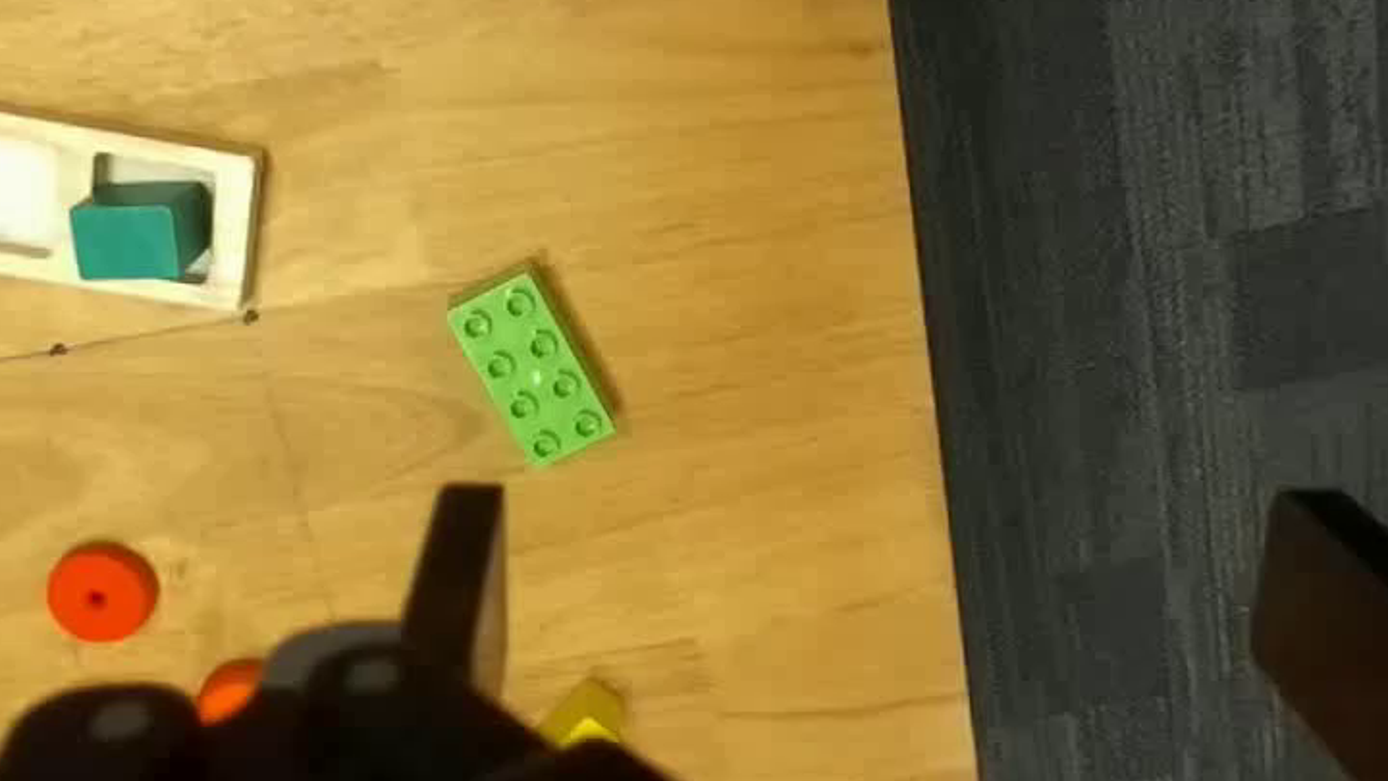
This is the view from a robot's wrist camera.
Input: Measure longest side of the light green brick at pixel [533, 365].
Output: 68mm end to end.
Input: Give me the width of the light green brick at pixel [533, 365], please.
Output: About 36mm across.
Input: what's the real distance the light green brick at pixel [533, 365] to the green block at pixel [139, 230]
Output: It's about 132mm.
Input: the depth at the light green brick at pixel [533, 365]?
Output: The camera is 475mm from the light green brick at pixel [533, 365].
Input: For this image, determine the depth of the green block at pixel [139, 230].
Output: I'd say 439mm.
